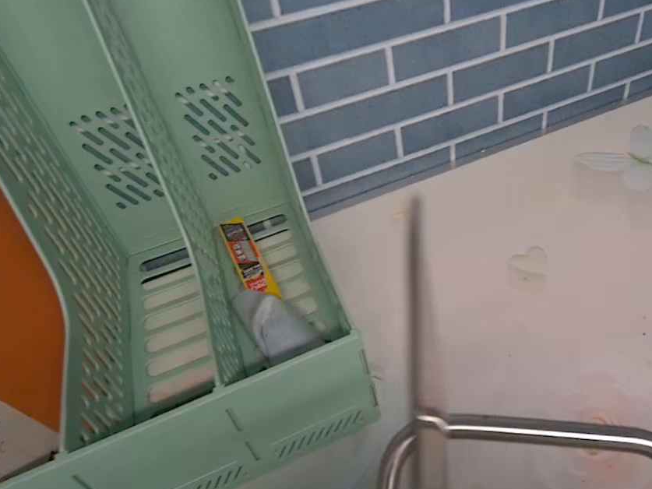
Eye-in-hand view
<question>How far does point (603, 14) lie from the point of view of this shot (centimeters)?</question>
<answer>50</answer>
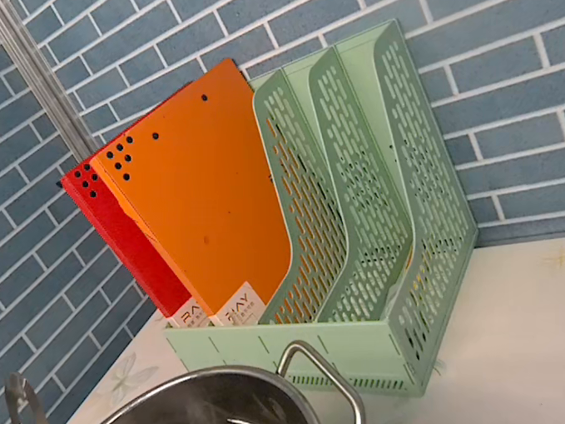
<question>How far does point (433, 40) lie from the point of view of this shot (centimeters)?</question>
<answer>65</answer>
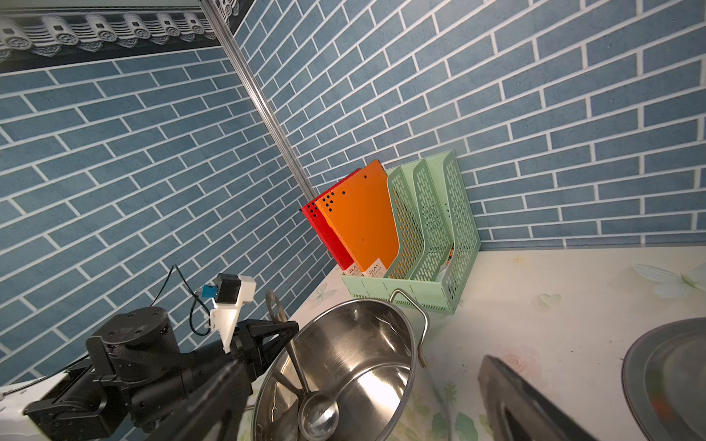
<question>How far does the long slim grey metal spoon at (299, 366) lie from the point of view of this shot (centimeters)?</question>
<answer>44</answer>
